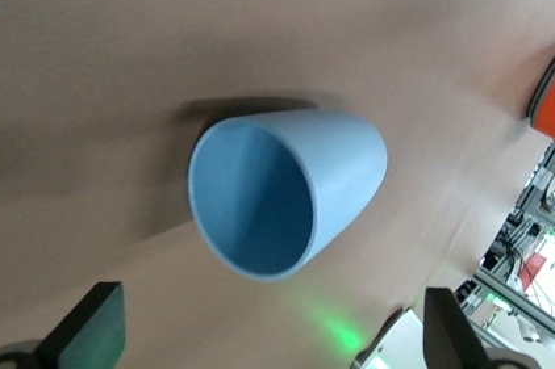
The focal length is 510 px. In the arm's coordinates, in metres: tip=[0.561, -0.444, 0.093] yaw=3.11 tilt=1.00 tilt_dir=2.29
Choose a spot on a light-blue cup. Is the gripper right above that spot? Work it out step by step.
Light-blue cup: at (280, 181)
Going straight down, the gripper lands at: (112, 164)
Error right in the image ≈ 0.082 m
Error up in the image ≈ -0.071 m
Image right, in the arm's axes = (cos(yaw), sin(yaw)) = (cos(3.11), sin(3.11)) = (-1.000, 0.032)
Image up, in the arm's axes = (-sin(yaw), cos(yaw)) = (-0.032, -1.000)
Move = error right × image right + error up × image up = 0.082 × (-1.000, 0.032) + (-0.071) × (-0.032, -1.000) = (-0.080, 0.074) m
Target = tip + move = (0.561, -0.444) + (-0.080, 0.074) = (0.481, -0.370) m
Length of the move = √((-0.080)² + 0.074²) = 0.109 m
Lined up (within 0.02 m)? 0.109 ≥ 0.02, so no
